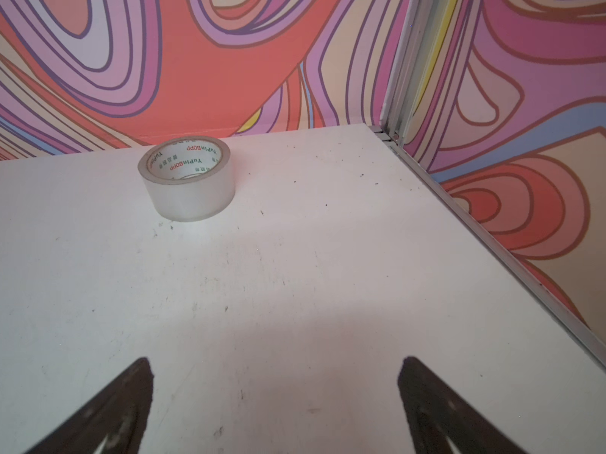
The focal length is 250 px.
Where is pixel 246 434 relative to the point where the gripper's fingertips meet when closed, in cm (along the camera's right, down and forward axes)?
(-2.7, 6.5, 5.4)

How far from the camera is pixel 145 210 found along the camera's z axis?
0.274m

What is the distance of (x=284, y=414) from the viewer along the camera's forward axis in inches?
6.21

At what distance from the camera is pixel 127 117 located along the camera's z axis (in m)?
0.369

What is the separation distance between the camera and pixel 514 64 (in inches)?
11.50

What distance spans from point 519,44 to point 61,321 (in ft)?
1.610

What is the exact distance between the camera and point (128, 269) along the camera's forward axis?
22.0cm

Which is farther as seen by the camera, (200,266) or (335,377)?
(200,266)

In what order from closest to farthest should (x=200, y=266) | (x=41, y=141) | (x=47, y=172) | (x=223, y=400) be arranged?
(x=223, y=400)
(x=200, y=266)
(x=47, y=172)
(x=41, y=141)

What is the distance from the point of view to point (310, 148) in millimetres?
386

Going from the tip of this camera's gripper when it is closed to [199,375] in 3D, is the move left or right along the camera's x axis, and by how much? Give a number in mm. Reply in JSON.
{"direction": "left", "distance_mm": 64}

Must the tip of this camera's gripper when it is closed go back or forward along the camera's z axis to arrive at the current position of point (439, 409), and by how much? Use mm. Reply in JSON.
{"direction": "back", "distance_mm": 21}

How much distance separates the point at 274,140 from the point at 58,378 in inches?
13.73

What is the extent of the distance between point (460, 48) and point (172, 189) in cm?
39.3

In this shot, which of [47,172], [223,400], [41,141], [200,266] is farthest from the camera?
[41,141]

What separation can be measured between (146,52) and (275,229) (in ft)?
0.972

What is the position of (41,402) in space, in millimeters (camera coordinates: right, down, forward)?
(-167, 104, 148)

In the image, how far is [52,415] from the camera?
14.4cm

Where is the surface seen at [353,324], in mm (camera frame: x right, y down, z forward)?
(39, 71, 203)

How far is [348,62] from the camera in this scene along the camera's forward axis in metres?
0.409

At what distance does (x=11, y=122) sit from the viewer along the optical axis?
33.2 cm

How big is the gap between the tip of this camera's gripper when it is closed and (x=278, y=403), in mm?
86

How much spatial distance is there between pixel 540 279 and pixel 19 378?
1.507ft

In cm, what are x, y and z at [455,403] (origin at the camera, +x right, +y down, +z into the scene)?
(4.1, 4.4, 7.2)

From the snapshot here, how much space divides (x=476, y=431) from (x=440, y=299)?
0.178 m

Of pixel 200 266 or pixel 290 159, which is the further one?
pixel 290 159

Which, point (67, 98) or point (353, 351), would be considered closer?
point (353, 351)
